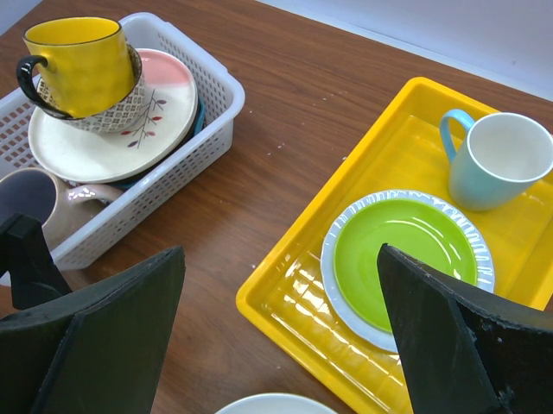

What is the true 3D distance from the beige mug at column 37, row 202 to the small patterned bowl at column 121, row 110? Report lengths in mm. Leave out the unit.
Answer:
140
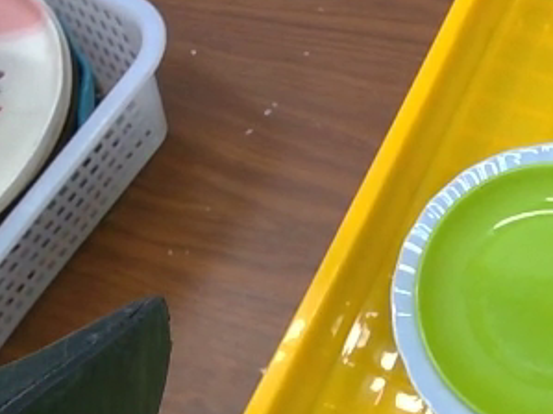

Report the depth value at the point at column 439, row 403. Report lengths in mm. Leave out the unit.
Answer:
362
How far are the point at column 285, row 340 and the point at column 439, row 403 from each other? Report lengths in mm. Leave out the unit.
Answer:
85
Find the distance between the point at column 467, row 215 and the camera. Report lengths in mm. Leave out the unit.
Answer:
400
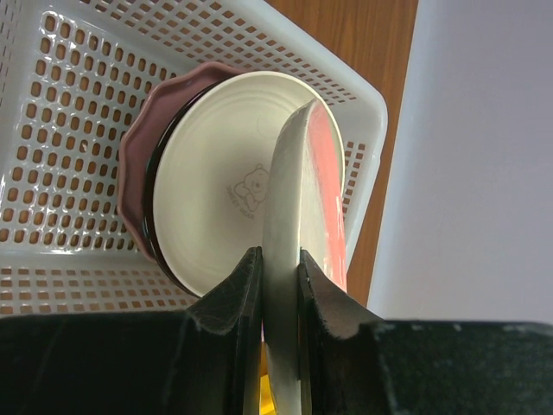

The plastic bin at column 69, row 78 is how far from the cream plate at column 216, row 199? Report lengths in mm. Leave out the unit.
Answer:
143
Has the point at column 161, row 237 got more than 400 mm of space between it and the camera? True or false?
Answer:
False
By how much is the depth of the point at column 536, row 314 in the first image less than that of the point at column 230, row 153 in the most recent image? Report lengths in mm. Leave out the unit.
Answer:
203
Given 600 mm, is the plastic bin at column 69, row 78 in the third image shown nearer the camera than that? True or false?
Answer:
True
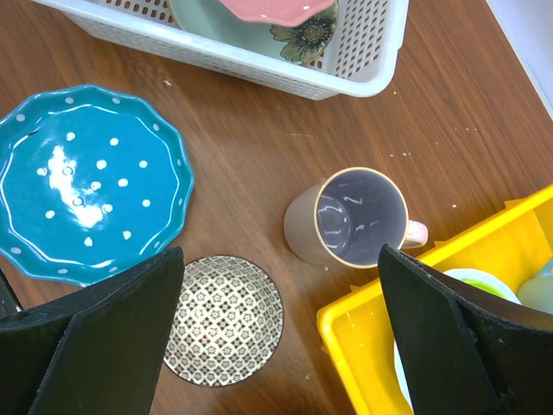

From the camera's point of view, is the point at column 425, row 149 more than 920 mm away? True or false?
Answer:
False
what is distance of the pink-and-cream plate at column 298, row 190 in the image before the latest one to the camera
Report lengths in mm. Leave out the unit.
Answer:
126
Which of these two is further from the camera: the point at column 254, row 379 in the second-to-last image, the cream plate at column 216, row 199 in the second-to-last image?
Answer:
cream plate at column 216, row 199 in the second-to-last image
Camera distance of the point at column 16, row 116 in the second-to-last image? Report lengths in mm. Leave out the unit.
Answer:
238
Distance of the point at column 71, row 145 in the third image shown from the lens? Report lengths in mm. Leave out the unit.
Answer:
267
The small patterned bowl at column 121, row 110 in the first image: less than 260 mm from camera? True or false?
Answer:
False
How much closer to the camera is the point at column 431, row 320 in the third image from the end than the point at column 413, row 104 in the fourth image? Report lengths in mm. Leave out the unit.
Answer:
64
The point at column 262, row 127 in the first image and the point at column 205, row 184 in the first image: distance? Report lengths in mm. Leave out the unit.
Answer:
121
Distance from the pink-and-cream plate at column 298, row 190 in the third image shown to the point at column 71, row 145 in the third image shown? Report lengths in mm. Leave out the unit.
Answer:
229
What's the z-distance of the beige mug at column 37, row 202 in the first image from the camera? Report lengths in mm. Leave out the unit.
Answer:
369
